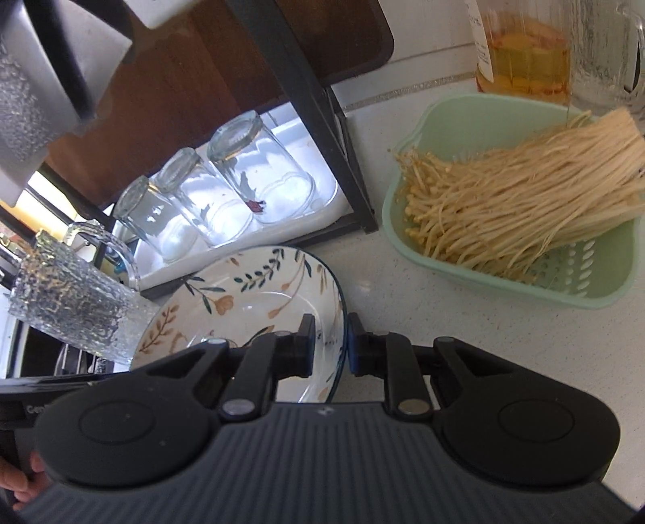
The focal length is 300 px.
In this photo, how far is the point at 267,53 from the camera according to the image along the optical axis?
110 mm

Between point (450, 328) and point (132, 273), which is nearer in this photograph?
point (450, 328)

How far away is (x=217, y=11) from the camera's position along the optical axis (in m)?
0.16

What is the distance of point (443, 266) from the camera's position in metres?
0.12

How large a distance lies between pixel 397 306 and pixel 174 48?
0.841 feet

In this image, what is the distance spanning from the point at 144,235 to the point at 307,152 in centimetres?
19.8

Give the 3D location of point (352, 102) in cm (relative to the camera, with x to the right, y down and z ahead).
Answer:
(2.9, -16.0, 30.4)

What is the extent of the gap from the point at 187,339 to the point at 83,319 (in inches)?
3.68

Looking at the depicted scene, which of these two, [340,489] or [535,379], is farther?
[535,379]

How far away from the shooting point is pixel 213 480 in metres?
0.03

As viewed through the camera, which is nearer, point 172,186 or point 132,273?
point 172,186

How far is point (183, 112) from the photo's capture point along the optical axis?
0.22 meters

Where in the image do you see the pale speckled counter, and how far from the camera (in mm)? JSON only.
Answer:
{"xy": [403, 306], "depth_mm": 180}

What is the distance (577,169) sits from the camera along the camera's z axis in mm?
99

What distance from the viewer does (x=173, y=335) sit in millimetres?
199

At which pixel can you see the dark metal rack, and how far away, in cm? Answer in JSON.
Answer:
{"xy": [315, 133], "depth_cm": 14.9}

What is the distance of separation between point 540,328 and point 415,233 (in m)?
0.10

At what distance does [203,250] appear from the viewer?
27.2cm

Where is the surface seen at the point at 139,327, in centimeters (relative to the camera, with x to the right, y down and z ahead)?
(-16.6, 7.2, 21.9)
